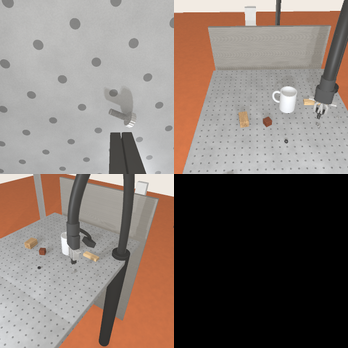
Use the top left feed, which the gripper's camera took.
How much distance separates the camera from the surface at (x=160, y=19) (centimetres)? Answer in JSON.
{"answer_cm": 10.0}

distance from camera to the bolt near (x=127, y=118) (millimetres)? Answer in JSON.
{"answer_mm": 127}

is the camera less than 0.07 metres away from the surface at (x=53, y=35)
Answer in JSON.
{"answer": false}

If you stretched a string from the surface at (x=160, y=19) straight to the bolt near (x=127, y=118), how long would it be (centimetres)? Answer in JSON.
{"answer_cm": 7.3}

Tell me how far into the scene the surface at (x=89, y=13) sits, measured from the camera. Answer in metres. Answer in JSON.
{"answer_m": 0.101}

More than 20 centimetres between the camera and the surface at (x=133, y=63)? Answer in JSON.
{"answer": false}

